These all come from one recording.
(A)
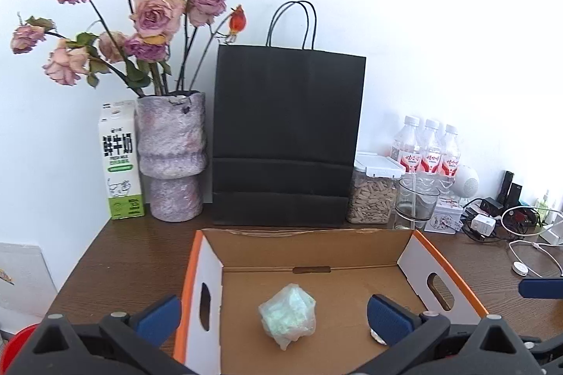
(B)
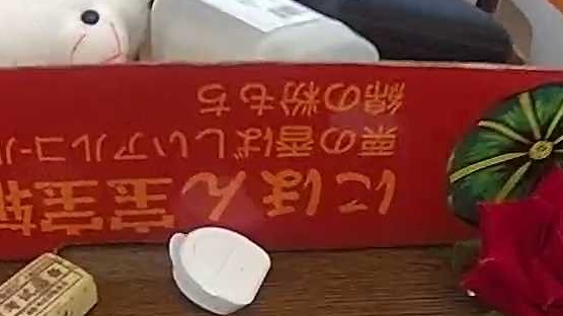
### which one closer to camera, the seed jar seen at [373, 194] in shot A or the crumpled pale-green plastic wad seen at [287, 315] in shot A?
Checking the seed jar seen at [373, 194] in shot A against the crumpled pale-green plastic wad seen at [287, 315] in shot A, the one with less depth is the crumpled pale-green plastic wad.

